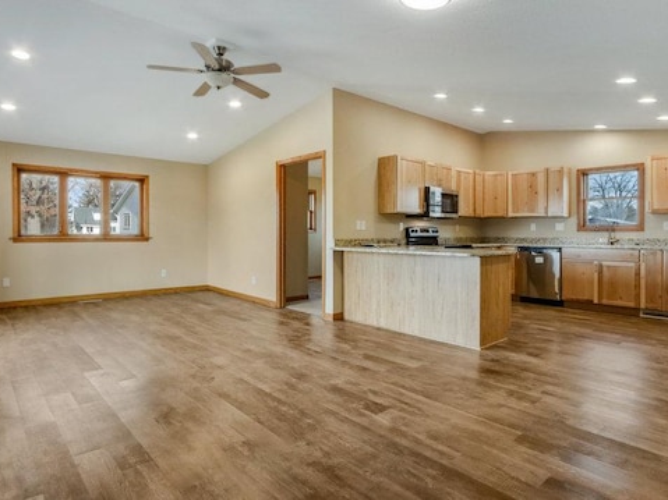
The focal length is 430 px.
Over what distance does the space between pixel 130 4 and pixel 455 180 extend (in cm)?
480

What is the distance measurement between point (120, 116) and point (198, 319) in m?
2.85

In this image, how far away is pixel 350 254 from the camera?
17.2 feet

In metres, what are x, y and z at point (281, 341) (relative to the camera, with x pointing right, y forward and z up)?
(-0.53, 4.15, -0.90)

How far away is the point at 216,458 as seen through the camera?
1967 millimetres

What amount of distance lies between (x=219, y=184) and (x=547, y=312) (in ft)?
18.0

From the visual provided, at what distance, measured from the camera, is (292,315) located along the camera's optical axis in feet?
18.1

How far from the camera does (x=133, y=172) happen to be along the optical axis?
272 inches

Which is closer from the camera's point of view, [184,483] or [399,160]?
[184,483]

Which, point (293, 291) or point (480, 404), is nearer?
point (480, 404)

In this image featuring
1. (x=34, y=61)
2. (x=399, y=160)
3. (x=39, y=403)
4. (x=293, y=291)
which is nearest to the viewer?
(x=39, y=403)

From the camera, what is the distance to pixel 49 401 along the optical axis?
2.57m

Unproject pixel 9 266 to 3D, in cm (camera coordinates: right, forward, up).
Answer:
(-464, 575, -24)

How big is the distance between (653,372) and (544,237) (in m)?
3.84

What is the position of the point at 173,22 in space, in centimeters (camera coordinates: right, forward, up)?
(-137, 352, 193)

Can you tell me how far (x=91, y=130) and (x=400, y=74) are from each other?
4238 millimetres

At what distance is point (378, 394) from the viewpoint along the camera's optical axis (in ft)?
9.24

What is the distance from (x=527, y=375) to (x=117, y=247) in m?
6.18

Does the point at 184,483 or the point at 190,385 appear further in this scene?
the point at 190,385

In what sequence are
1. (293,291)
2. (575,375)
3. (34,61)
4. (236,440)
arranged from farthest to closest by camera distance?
(293,291) → (34,61) → (575,375) → (236,440)

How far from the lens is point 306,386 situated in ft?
9.65

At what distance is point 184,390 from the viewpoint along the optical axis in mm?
2816

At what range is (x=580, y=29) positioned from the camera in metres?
3.20
